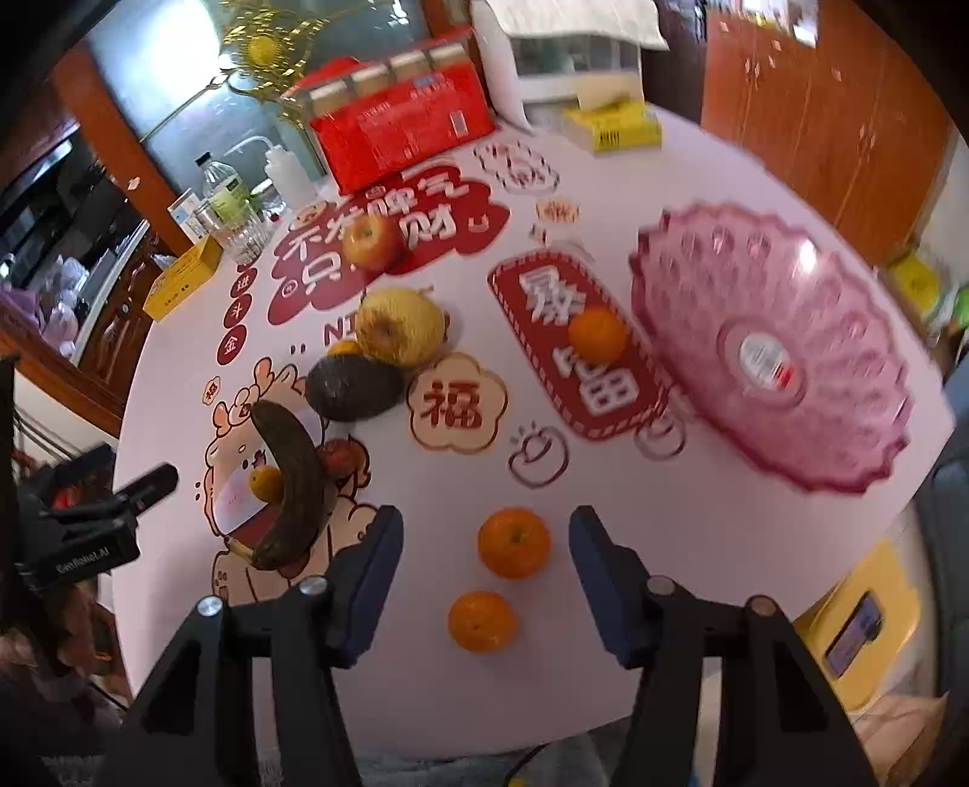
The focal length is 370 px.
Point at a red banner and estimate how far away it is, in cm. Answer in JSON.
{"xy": [576, 345], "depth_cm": 27.0}
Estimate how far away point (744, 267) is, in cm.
26.7
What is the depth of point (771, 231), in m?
0.244
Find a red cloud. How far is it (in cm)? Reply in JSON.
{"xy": [472, 234], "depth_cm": 38.0}
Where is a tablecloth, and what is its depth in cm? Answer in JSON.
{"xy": [606, 485], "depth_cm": 24.2}
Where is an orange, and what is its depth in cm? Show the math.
Location: (513, 542)
Edge pixels: (488, 569), (540, 517)
Span in the image = sqrt((540 - 488)^2 + (569 - 517)^2) = 74 px
Physical span ≈ 4.4 cm
Distance = focal length * physical span / span in the image = 370 * 4.4 / 74 = 22.0 cm
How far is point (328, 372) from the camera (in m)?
0.266
